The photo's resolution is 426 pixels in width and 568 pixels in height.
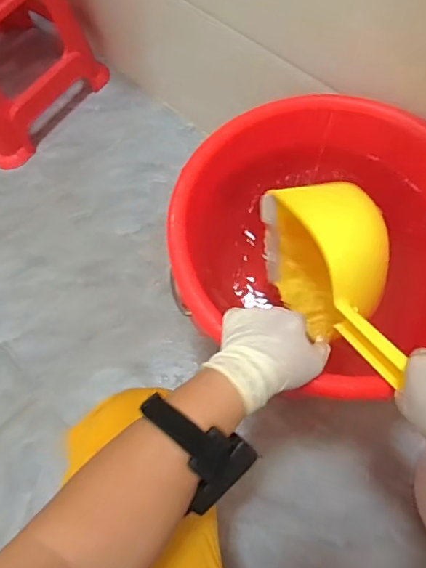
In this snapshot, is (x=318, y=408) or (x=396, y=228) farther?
(x=318, y=408)

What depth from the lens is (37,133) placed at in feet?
3.19

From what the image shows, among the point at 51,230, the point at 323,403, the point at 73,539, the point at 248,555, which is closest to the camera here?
the point at 73,539

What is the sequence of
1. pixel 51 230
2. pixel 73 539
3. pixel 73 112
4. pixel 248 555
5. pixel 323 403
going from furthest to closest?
pixel 73 112 > pixel 51 230 > pixel 323 403 > pixel 248 555 > pixel 73 539

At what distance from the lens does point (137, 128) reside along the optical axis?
0.99 metres

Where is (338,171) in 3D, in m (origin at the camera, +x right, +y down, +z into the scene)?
(0.162, -0.150, 0.591)

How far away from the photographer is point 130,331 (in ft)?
2.75

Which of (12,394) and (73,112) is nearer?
(12,394)

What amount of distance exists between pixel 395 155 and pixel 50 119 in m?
0.77

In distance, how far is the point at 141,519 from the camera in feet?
1.01

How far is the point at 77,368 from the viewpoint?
0.81 meters

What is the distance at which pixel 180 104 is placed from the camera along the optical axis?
98.8cm

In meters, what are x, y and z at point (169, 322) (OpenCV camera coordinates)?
(-0.083, 0.068, 0.834)

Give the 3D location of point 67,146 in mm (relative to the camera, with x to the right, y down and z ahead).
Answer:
(-330, -313, 975)

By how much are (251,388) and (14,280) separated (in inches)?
24.94

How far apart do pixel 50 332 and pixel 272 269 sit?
0.45m

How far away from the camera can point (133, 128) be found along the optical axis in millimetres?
991

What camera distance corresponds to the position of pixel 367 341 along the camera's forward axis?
45.9 cm

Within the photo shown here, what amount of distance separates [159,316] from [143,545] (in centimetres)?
54.6

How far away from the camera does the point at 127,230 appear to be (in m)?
0.89

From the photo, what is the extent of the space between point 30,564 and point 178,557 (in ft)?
0.61

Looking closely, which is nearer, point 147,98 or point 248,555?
point 248,555

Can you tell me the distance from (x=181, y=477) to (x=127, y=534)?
50 mm
